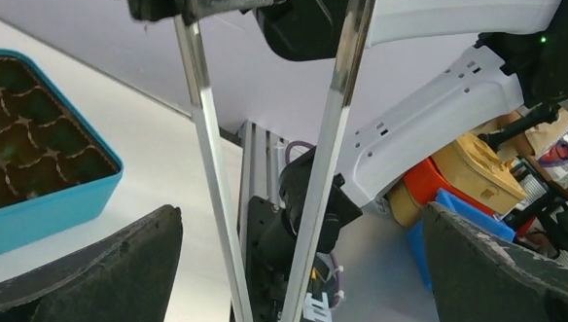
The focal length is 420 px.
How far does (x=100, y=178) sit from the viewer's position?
39.6 centimetres

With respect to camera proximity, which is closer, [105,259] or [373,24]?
[105,259]

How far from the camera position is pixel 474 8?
0.32 metres

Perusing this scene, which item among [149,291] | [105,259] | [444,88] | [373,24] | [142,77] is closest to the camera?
[105,259]

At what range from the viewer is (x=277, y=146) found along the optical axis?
0.74 metres

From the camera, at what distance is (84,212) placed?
0.39 m

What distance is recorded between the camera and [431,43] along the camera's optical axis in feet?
2.24

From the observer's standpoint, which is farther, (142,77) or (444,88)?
(142,77)

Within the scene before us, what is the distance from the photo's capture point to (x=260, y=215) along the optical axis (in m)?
0.56

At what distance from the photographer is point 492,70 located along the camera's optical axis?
376 millimetres

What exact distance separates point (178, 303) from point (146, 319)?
30.4cm

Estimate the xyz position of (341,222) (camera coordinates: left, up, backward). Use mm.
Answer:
(-62, -65, -442)

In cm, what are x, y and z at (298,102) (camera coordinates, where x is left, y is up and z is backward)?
(-2.6, 10.3, -74.1)

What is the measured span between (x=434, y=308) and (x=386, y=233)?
15.0cm

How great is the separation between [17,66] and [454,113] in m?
0.43

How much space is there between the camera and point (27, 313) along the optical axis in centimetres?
6.8

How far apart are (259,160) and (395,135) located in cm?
30.3

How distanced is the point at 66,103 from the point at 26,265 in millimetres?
163

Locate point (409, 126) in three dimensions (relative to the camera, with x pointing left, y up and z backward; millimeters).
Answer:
(-123, 33, -404)

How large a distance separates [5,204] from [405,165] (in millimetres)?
347

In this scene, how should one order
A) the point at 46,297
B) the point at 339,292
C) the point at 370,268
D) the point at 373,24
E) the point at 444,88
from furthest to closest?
the point at 370,268, the point at 339,292, the point at 444,88, the point at 373,24, the point at 46,297

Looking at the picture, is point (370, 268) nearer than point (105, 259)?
No

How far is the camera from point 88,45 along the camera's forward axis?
0.67 meters
